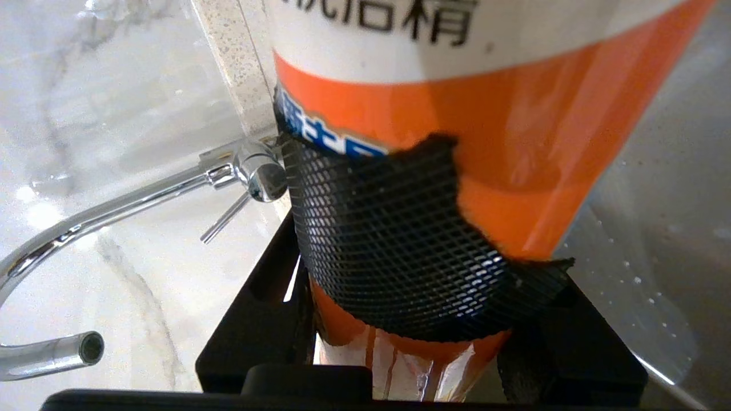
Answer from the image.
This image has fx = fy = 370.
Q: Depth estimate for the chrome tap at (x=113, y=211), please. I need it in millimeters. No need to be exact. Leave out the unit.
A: 381
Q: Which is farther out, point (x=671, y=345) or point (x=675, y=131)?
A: point (x=671, y=345)
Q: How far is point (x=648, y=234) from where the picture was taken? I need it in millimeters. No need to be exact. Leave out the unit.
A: 342
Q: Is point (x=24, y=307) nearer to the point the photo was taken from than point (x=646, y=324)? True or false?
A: false
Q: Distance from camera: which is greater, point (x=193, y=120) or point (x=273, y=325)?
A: point (x=193, y=120)
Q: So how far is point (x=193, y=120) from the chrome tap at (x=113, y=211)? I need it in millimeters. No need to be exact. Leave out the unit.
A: 136
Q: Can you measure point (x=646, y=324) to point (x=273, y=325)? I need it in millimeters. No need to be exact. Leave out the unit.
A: 452
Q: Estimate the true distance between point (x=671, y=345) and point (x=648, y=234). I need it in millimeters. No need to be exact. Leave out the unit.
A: 131
